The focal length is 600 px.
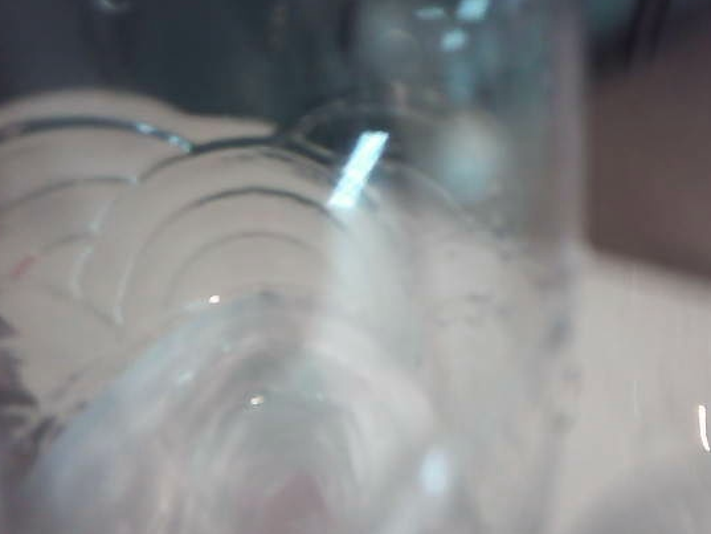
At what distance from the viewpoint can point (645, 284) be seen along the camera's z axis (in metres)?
0.36

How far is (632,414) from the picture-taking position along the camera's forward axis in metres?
0.28

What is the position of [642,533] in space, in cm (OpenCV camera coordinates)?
(10.9, 10.1, 22.6)

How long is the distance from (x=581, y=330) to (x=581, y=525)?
12.0 centimetres

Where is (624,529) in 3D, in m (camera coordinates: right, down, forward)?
(0.102, 0.100, 0.228)

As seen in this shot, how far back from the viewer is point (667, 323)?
32.8cm

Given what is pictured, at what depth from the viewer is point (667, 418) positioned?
273mm

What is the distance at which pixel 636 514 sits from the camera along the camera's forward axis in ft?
0.76

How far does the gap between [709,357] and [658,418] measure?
0.190 feet

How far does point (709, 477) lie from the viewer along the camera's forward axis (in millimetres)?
247

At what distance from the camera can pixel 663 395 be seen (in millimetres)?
285

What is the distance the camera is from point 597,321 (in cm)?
33.0

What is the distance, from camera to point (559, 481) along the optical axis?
24.5 centimetres

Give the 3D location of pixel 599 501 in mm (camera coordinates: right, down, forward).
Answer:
(97, 93, 238)

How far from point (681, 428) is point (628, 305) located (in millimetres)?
89
